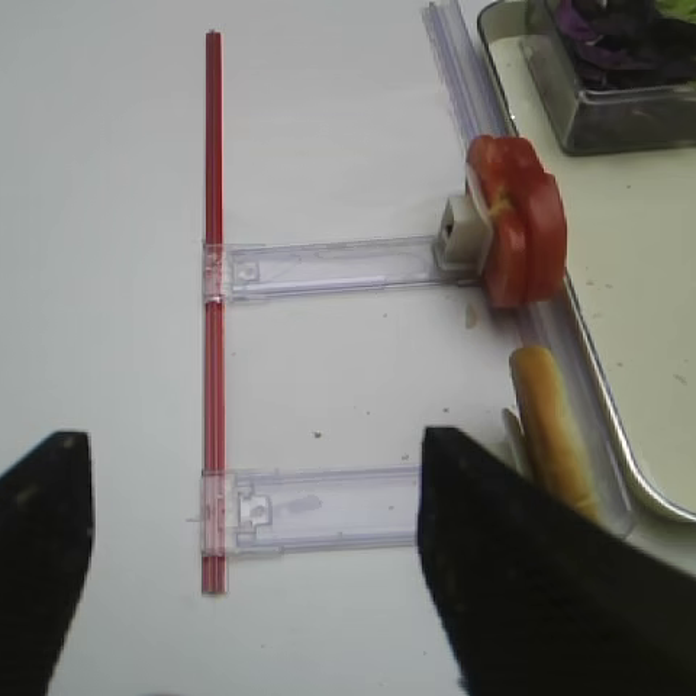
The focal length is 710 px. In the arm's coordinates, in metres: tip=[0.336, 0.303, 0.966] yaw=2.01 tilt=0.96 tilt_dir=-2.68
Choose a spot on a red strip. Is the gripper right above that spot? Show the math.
Red strip: at (209, 289)
Going straight down, the gripper lands at: (270, 661)
Error right in the image ≈ -0.029 m
Error up in the image ≈ 0.192 m
Image right, in the arm's axes = (cos(yaw), sin(yaw)) = (cos(2.01), sin(2.01)) = (-0.425, 0.905)
Image up, in the arm's axes = (-sin(yaw), cos(yaw)) = (-0.905, -0.425)
Move = error right × image right + error up × image up = -0.029 × (-0.425, 0.905) + 0.192 × (-0.905, -0.425) = (-0.161, -0.108) m
Target = tip + move = (0.336, 0.303) + (-0.161, -0.108) = (0.175, 0.195) m
Distance to move = √((-0.161)² + (-0.108)²) = 0.194 m
Lined up (within 0.02 m)? 0.194 ≥ 0.02, so no
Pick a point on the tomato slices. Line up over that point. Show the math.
Tomato slices: at (518, 219)
Going straight down, the gripper lands at: (270, 661)
Error right in the image ≈ 0.123 m
Error up in the image ≈ 0.180 m
Image right, in the arm's axes = (cos(yaw), sin(yaw)) = (cos(2.01), sin(2.01)) = (-0.425, 0.905)
Image up, in the arm's axes = (-sin(yaw), cos(yaw)) = (-0.905, -0.425)
Move = error right × image right + error up × image up = 0.123 × (-0.425, 0.905) + 0.180 × (-0.905, -0.425) = (-0.215, 0.035) m
Target = tip + move = (0.336, 0.303) + (-0.215, 0.035) = (0.121, 0.338) m
Distance to move = √((-0.215)² + 0.035²) = 0.218 m
Lined up already (within 0.02 m)? 0.218 ≥ 0.02, so no
